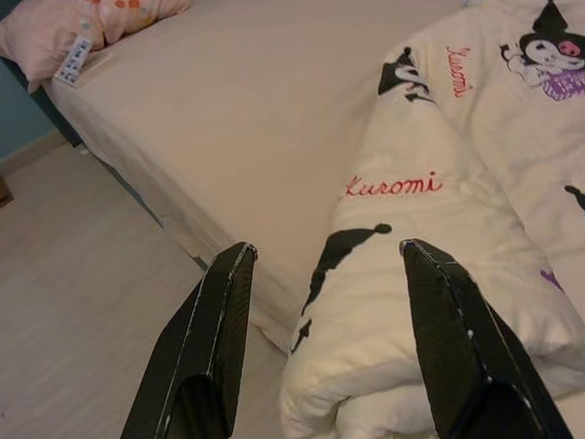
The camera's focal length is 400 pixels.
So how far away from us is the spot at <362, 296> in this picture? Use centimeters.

38.6 cm

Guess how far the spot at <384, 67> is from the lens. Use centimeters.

73.6 cm

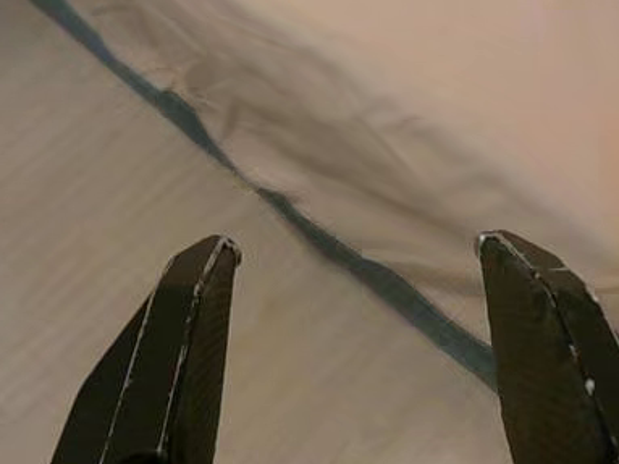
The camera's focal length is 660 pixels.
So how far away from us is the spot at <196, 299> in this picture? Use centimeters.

8.5 cm

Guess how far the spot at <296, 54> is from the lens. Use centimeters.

44.8 cm

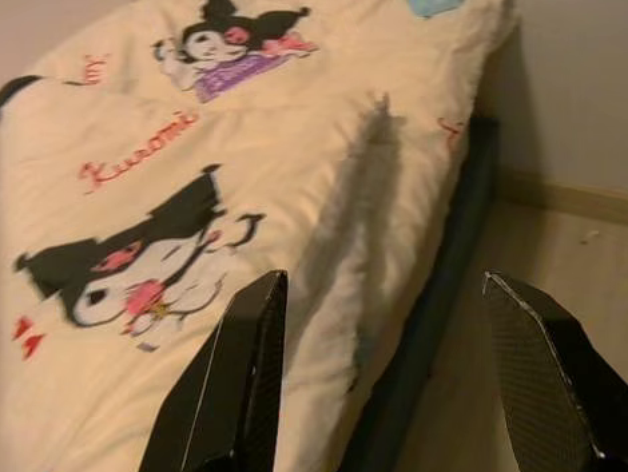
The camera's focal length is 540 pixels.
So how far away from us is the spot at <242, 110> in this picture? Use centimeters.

68.7 cm

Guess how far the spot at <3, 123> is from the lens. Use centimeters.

73.0 cm

